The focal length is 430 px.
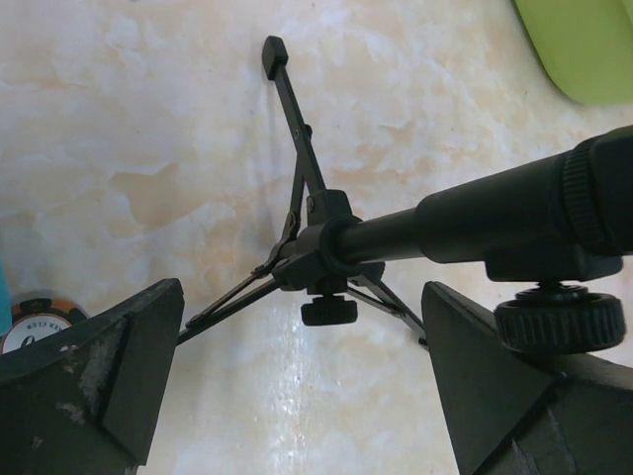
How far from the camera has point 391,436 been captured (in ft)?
0.77

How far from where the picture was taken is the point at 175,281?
0.14 m

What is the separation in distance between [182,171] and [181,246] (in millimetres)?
36

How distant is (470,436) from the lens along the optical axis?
107mm

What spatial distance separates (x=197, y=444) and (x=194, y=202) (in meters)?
0.11

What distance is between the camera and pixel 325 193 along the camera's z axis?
0.16 m

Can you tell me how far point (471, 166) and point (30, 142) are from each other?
251 millimetres

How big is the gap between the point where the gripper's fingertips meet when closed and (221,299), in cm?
6.4

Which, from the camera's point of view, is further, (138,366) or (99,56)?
(99,56)

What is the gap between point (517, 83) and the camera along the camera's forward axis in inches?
12.55

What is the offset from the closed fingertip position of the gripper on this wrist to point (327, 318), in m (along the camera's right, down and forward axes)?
(0.010, 0.010, 0.006)

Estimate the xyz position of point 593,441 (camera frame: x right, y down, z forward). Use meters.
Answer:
(0.040, 0.030, 0.063)

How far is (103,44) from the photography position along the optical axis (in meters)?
0.19

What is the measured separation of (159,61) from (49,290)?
0.12m

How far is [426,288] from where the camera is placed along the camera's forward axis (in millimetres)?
146

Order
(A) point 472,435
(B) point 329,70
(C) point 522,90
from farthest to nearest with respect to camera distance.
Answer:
(C) point 522,90, (B) point 329,70, (A) point 472,435

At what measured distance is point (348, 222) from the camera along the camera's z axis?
0.15m

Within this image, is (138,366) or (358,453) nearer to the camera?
(138,366)

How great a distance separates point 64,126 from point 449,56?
23.9 cm

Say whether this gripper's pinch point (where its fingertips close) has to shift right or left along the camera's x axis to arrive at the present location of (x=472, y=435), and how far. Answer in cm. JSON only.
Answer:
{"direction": "right", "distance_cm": 4.5}

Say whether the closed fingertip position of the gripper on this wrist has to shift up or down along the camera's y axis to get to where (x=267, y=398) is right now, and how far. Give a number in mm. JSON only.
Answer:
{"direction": "down", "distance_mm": 59}

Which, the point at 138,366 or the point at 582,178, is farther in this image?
the point at 138,366

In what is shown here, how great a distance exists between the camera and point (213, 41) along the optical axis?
21.7 centimetres

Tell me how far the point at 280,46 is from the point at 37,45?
0.367 ft

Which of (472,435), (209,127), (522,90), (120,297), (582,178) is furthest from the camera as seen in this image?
(522,90)

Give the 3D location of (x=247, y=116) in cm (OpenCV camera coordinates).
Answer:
(-3.6, -6.3, 22.0)

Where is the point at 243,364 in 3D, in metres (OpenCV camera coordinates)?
(-0.035, 0.061, 0.204)
